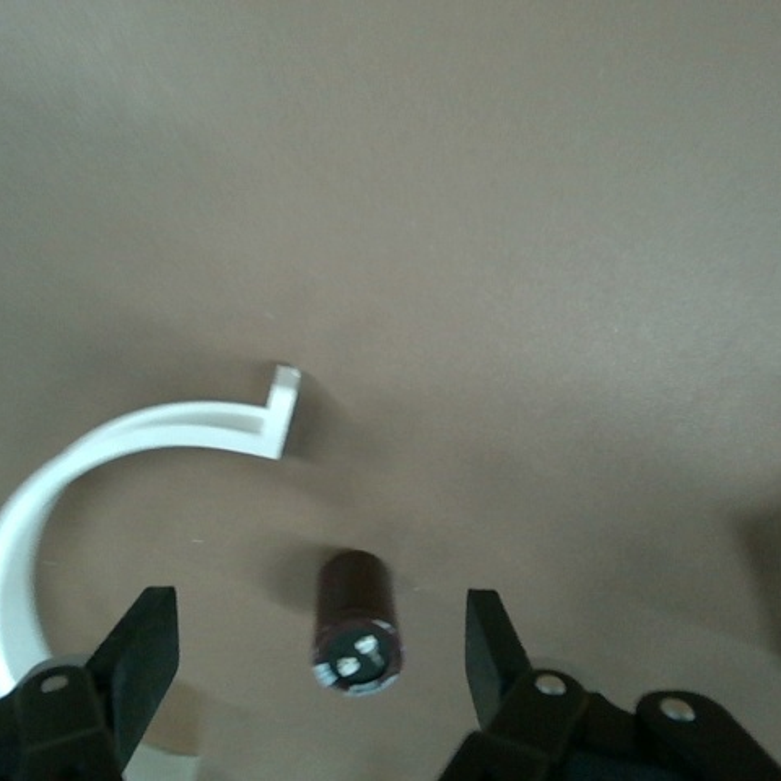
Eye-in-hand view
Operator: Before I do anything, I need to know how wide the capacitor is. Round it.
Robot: 3 cm
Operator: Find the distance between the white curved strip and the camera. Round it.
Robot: 21 cm
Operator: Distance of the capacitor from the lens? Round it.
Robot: 20 cm
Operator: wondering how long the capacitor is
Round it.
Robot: 5 cm
